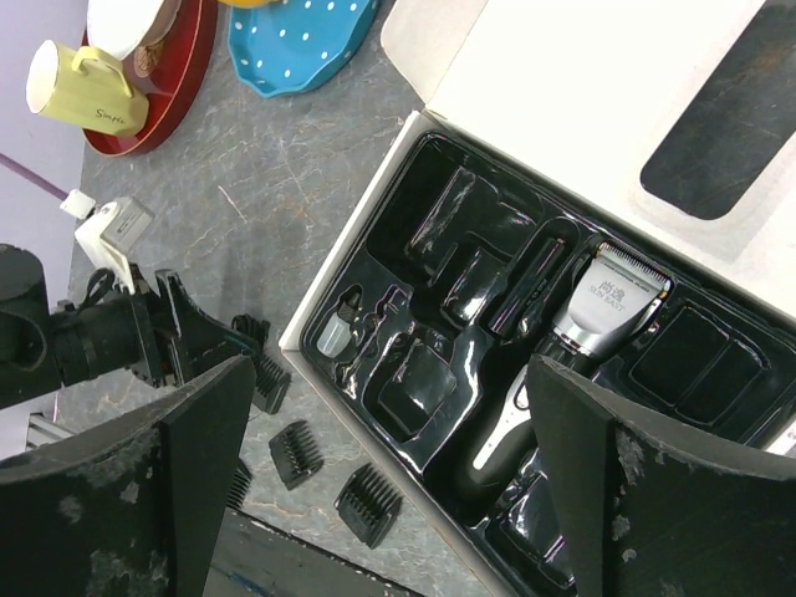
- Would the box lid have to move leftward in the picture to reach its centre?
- Yes
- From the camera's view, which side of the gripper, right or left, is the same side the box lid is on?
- Right
